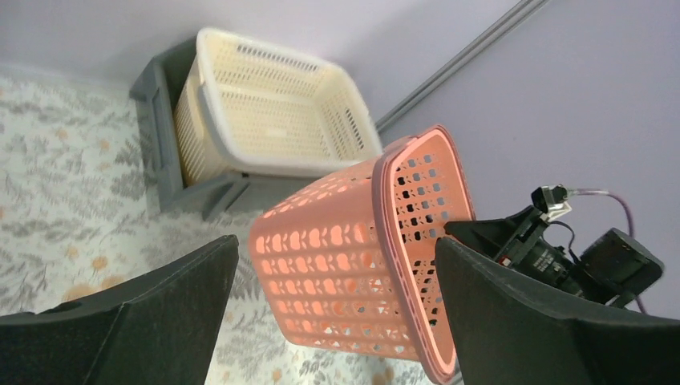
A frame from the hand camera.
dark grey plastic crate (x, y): [164, 152]
